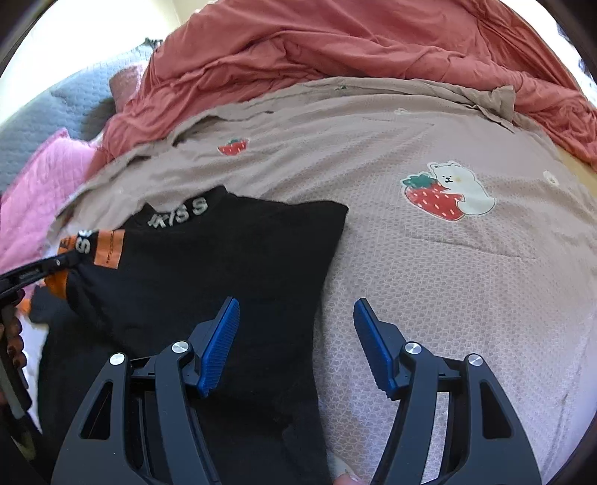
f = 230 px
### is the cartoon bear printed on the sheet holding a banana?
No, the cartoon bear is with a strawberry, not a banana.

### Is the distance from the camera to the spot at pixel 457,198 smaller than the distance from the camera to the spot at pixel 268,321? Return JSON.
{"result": false}

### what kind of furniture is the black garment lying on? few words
a bed

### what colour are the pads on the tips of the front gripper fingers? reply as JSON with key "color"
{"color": "blue"}

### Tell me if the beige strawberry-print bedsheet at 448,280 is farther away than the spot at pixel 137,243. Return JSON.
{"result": false}

